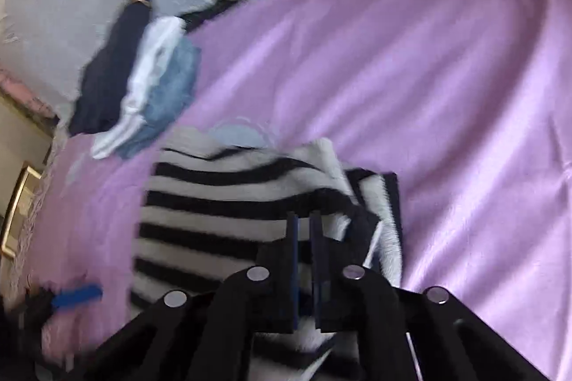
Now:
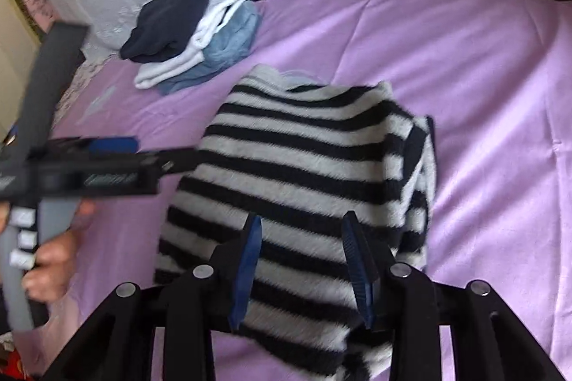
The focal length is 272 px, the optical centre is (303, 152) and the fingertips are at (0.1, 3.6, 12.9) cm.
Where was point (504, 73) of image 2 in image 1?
[490, 72]
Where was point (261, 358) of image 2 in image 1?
out of view
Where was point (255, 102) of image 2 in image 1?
[173, 186]
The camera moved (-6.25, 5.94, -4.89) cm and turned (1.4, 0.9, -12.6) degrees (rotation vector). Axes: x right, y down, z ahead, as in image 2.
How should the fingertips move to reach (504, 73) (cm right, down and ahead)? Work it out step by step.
Match in image 1: (490, 72)
Lens distortion: too large to triangulate
Depth by eye ≈ 22.4 cm
Right of the camera ≈ 21.6 cm
Down from the camera ≈ -8.5 cm
From the fingertips = (right, down, depth) − fingertips = (21.6, -8.5, 22.4) − (0.1, 3.6, 12.9) = (21.5, -12.1, 9.5) cm
Is that point where the fingertips would close? no
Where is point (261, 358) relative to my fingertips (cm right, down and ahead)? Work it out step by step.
Match in image 1: out of view, so can't triangulate
Depth by eye ≈ 14.8 cm
Right of the camera ≈ -2.9 cm
Down from the camera ≈ 14.4 cm
From the fingertips = (right, down, depth) − fingertips = (-2.9, 14.4, 14.8) − (0.1, 3.6, 12.9) = (-3.0, 10.8, 1.9) cm
Is that point where the fingertips would close? no
